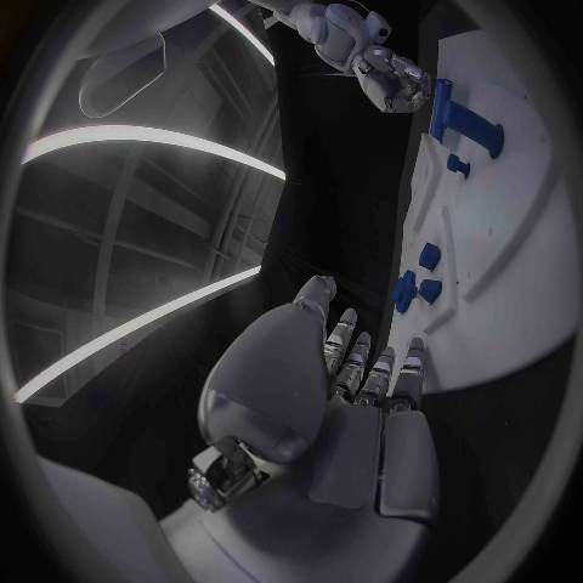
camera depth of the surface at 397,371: 15.6 centimetres
